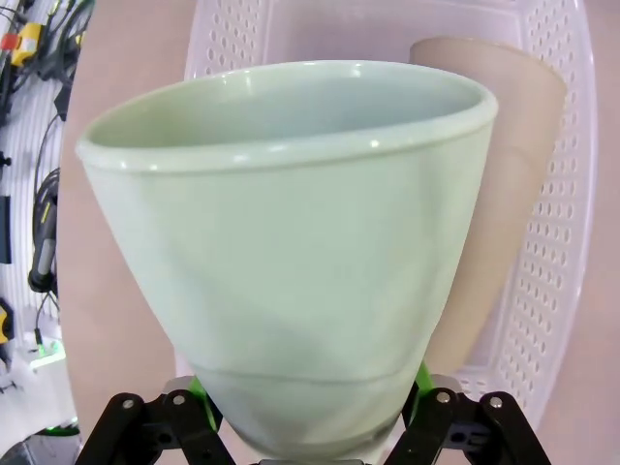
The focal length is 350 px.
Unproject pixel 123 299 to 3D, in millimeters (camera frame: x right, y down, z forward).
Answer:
(-177, 53, 300)

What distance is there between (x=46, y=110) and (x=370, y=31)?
0.631m

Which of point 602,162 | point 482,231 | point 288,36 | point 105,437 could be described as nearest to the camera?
point 105,437

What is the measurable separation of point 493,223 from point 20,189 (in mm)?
800

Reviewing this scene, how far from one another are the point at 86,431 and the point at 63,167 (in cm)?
33.6

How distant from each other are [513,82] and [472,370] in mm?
192

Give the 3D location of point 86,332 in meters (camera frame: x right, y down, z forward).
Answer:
(-0.244, 0.097, 0.322)

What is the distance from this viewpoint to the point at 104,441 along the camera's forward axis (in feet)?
0.235

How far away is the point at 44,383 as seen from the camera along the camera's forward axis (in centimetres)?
44.5

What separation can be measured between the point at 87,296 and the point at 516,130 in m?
0.387

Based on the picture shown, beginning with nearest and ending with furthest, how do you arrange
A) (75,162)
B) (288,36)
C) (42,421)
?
(288,36) → (75,162) → (42,421)

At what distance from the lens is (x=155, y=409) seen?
0.091 meters

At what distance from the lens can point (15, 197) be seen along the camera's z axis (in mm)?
556

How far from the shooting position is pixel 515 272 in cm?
21.2

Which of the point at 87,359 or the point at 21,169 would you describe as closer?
the point at 87,359

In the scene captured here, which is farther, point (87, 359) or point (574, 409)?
point (87, 359)

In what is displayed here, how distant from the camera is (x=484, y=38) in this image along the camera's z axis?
19.9 centimetres

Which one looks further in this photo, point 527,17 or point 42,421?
point 42,421

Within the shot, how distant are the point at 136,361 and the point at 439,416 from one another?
310mm

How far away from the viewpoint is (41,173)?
521 mm

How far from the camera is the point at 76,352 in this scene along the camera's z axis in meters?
0.332

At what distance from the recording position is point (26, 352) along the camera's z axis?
0.492 metres

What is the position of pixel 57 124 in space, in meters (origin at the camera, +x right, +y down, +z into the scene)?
(-0.459, -0.217, 0.497)
